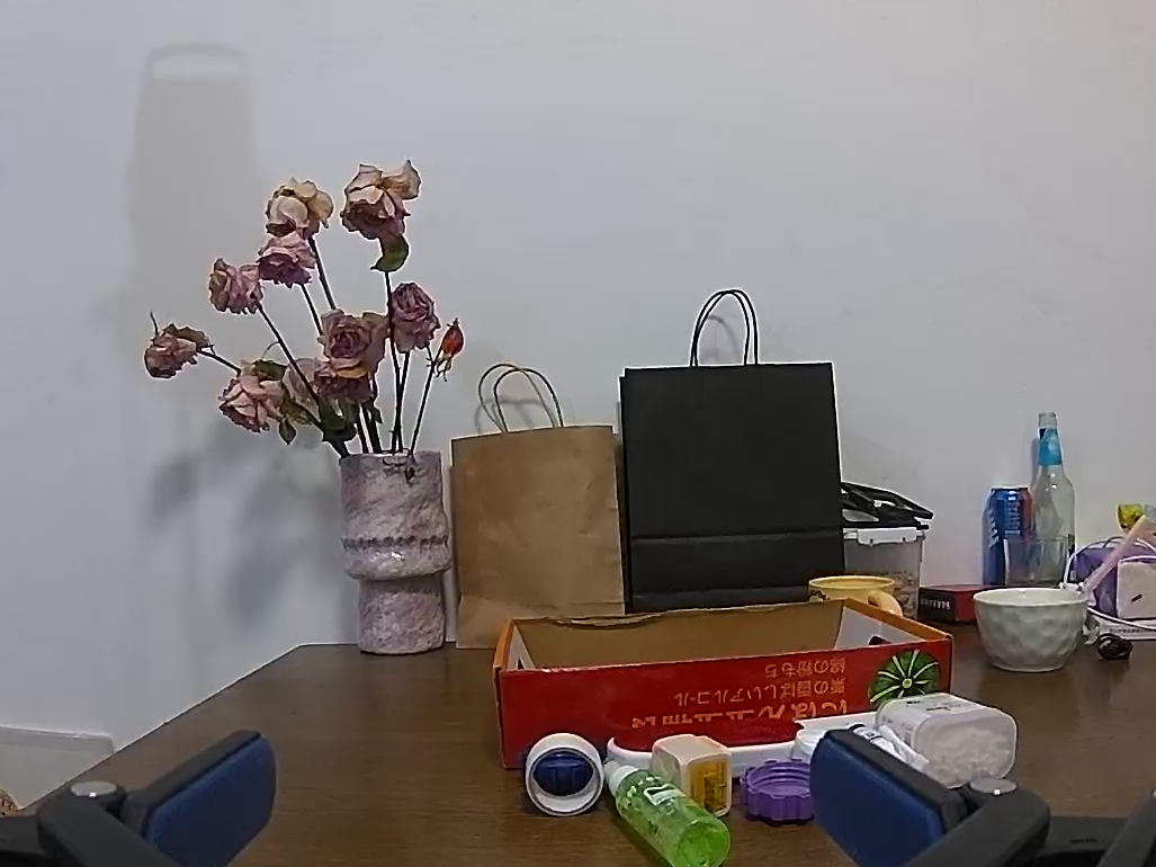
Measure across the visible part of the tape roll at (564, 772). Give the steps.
Real span ≈ 4.9 cm
Opposite edges: (522, 774), (602, 774)
Span in the image = 602 - 522 = 80 px
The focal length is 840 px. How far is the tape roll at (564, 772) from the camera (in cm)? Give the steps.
Depth = focal length * real span / span in the image = 840 * 4.9 / 80 = 51.5 cm
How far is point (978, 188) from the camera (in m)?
1.024
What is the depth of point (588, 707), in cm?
55.6
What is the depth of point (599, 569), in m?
1.000
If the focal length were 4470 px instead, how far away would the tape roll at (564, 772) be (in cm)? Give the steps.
Depth = focal length * real span / span in the image = 4470 * 4.9 / 80 = 273.8 cm
